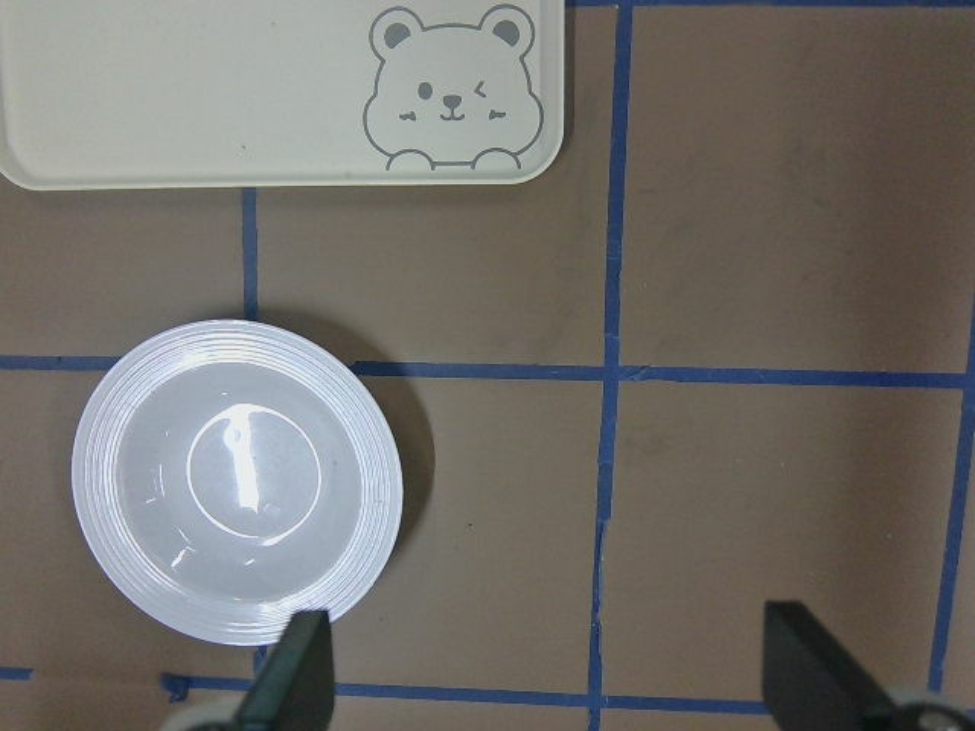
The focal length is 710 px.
Input: How far to go forward till I'm level with the white round plate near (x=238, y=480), in mm?
Output: 332 mm
Input: Is the tool tip left of the white round plate?
Output: no
